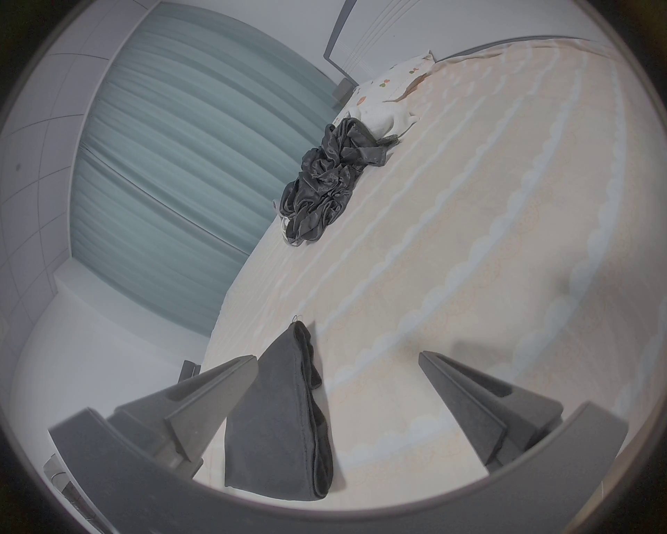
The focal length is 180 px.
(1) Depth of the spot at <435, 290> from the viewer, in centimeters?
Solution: 13.7
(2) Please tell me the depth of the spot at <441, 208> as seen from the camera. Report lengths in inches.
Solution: 6.6
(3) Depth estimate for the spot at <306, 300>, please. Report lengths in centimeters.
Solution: 29.5
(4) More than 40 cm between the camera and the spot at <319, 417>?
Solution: no
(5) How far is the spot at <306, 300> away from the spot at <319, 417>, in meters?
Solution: 0.177
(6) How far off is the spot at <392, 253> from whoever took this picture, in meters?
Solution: 0.197
